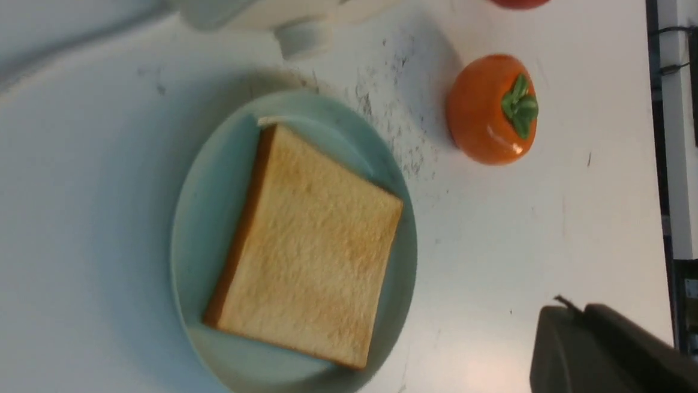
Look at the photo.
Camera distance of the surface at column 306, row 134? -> approx. 350 millimetres
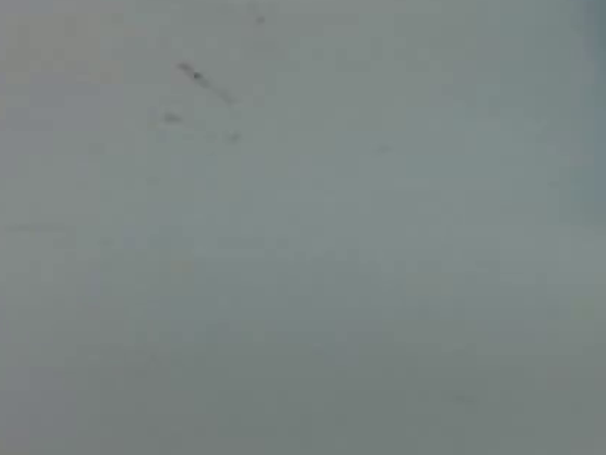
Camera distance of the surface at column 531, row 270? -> approx. 290 millimetres
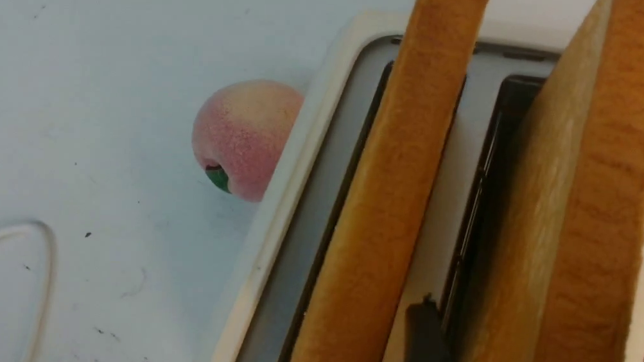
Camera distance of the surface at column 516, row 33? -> approx. 200 millimetres
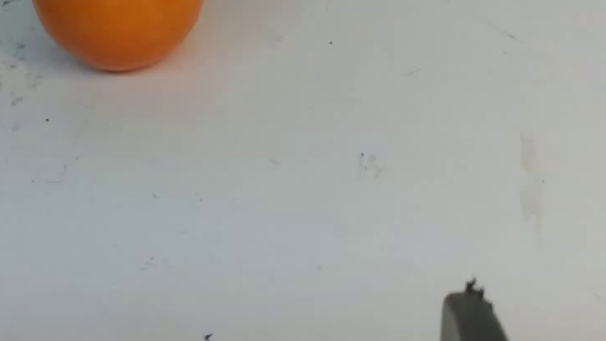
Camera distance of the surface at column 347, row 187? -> approx. 311 millimetres
